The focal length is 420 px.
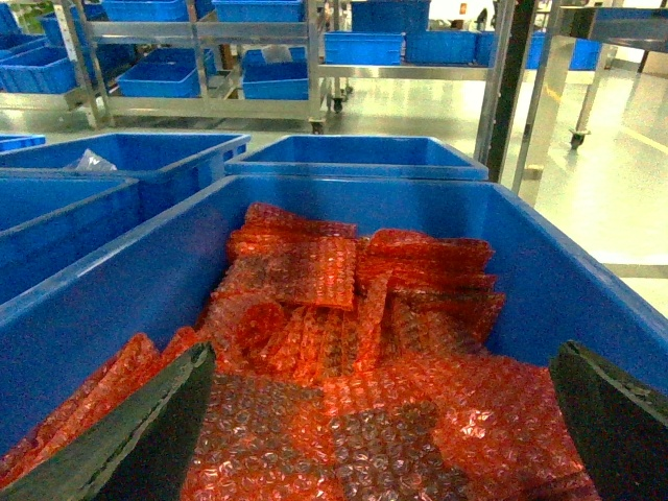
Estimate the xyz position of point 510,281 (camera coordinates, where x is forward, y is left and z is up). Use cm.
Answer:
(41.2, -16.9, -2.1)

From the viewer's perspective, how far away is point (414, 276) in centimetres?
44.8

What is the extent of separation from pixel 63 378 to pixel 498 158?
76.2cm

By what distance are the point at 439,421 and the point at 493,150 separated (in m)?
0.659

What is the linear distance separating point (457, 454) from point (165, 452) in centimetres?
19.1

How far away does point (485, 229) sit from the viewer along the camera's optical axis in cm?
51.1

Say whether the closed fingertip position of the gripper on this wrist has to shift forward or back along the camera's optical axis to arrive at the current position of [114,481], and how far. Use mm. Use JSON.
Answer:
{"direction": "back", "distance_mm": 40}

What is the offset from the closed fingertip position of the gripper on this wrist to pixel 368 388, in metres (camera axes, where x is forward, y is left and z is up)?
(0.175, -0.010, -0.062)

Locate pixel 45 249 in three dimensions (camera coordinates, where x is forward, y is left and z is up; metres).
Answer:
(0.382, 0.269, 0.010)

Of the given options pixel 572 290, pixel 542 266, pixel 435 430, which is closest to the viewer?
pixel 435 430

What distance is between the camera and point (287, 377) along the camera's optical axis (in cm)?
29.9

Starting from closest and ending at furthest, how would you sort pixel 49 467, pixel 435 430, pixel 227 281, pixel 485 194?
pixel 49 467
pixel 435 430
pixel 227 281
pixel 485 194

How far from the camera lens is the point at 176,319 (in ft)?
1.239

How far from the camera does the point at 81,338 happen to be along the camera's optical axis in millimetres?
258

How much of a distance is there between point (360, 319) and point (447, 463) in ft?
0.539

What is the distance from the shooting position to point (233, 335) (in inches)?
13.14

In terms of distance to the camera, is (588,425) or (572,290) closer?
(588,425)

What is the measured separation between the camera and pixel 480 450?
0.738 ft

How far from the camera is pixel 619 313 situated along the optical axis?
23.2 centimetres

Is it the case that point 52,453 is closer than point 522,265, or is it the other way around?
point 52,453

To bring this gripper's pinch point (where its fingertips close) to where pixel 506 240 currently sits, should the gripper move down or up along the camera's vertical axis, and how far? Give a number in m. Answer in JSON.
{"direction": "up", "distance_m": 0.043}

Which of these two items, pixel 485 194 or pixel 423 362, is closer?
pixel 423 362

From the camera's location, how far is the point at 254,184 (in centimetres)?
54.5

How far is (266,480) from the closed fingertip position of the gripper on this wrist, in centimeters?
14.5

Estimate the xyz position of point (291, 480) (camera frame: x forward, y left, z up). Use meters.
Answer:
(0.211, 0.024, -0.111)

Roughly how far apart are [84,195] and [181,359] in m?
0.563

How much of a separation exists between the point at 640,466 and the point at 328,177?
49.5 cm
